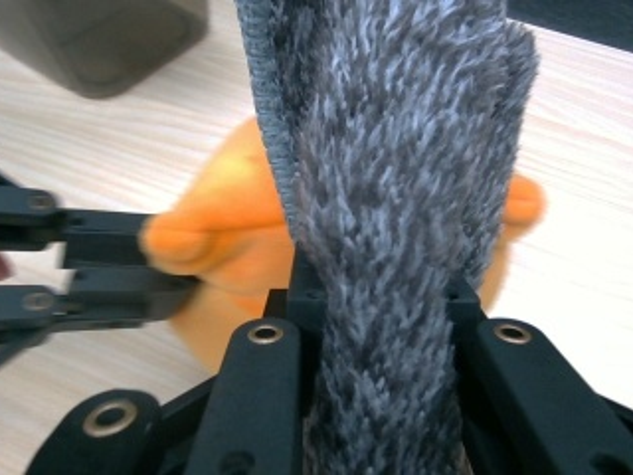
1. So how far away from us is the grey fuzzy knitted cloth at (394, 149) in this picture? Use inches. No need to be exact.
That's 3 in.
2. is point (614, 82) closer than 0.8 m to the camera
yes
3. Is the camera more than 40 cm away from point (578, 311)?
no
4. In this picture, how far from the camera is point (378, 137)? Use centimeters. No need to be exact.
Roughly 7 cm from the viewpoint.
